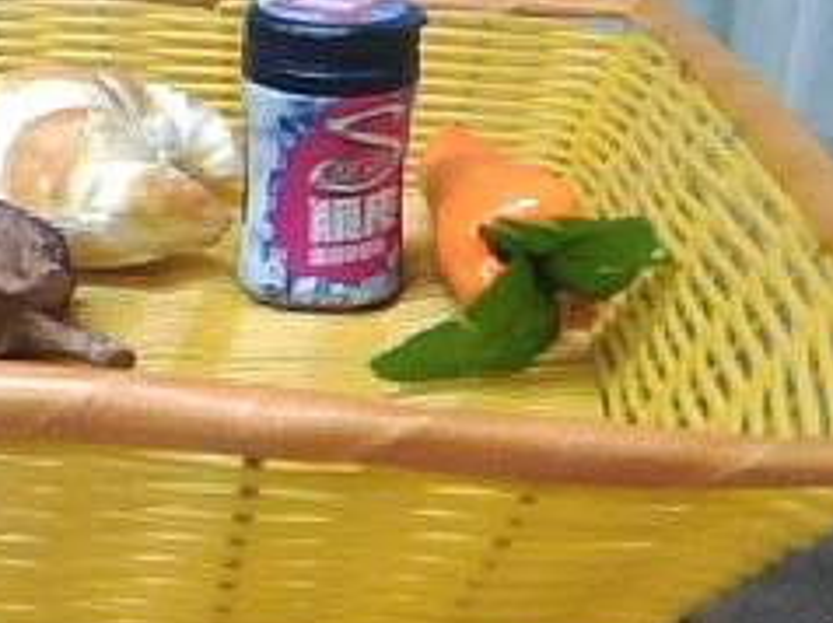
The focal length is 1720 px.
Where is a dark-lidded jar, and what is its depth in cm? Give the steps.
Position in the image: (330, 50)
Endpoints: (250, 143), (403, 147)
Span in the image = √((403 − 250)² + (147 − 143)²) = 153 px
Actual span ≈ 4.1 cm
Depth = focal length × actual span / span in the image = 1720 × 4.1 / 153 = 46.1 cm
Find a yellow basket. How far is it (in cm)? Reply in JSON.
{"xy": [239, 498], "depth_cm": 25.0}
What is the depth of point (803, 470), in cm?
23.6
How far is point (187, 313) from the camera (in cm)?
47.6
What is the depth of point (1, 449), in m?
0.246
